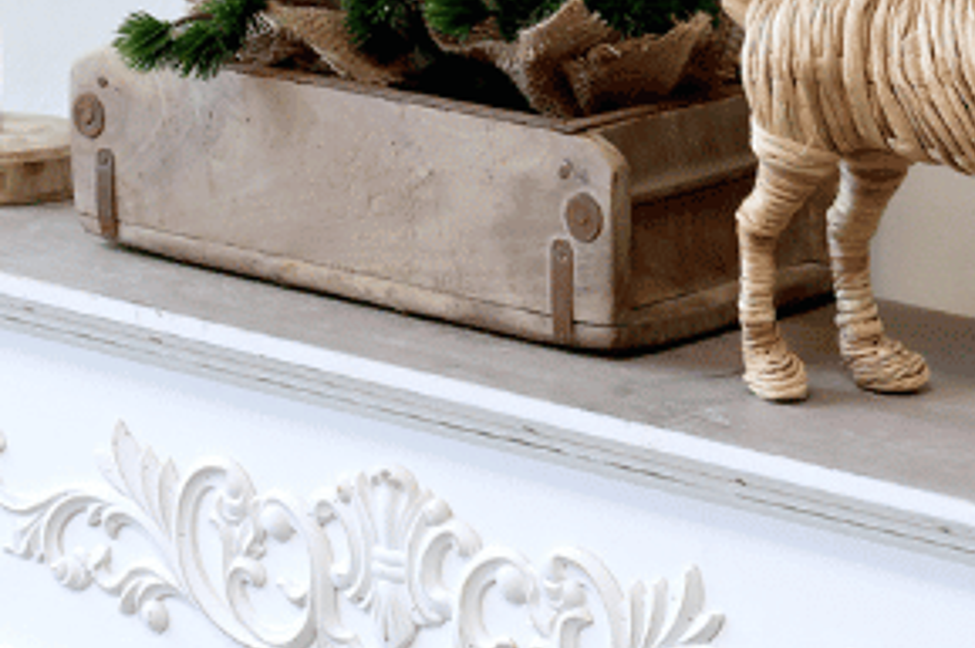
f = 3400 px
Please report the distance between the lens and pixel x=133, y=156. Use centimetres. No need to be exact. 157 centimetres
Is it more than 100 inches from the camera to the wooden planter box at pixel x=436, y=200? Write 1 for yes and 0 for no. 0
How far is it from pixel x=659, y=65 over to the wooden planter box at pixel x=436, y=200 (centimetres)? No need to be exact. 11 centimetres
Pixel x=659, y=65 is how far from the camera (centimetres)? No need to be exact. 147 centimetres
